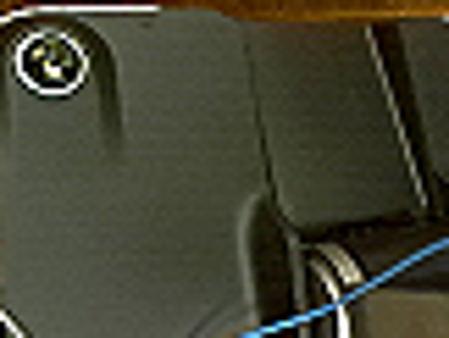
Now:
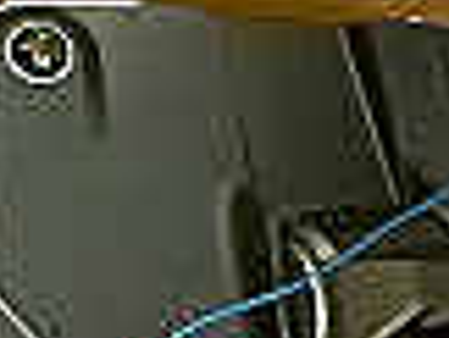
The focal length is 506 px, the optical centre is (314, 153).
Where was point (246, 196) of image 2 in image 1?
[268, 214]
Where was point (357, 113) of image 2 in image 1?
[385, 114]
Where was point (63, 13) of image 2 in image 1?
[76, 21]
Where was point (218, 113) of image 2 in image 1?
[238, 123]
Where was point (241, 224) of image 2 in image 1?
[261, 242]
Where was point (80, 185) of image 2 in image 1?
[93, 202]
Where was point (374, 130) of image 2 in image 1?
[401, 130]
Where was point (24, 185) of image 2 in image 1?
[36, 203]
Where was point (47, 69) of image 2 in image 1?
[58, 80]
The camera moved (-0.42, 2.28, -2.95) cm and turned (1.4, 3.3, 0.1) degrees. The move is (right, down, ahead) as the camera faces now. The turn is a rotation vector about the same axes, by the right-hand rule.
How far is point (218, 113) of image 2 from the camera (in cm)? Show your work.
Match in image 1: (238, 123)
Lens distortion: small
Without the rotation = (238, 123) rotated by (-1.4, -3.3, -0.1) degrees = (208, 135)
Parallax in y = 135 - 113 = 22 px
Pixels from centre = 135 - 153 = -18 px
Depth = (focal length * move down - pixels from centre * move ahead) / parallax = (506 * 2.28 - (-18) * (-2.95)) / 22 = (1153.68 - 53.1) / 22 = 1100.58 / 22 = 50.0 cm
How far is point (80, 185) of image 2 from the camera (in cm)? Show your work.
Match in image 1: (93, 202)
Lens distortion: small
Without the rotation = (93, 202) rotated by (-1.4, -3.3, -0.1) degrees = (57, 216)
Parallax in y = 216 - 185 = 31 px
Pixels from centre = 216 - 153 = 63 px
Depth = (focal length * move down - pixels from centre * move ahead) / parallax = (506 * 2.28 - 63 * (-2.95)) / 31 = (1153.68 - (-185.85)) / 31 = 1339.53 / 31 = 43.2 cm
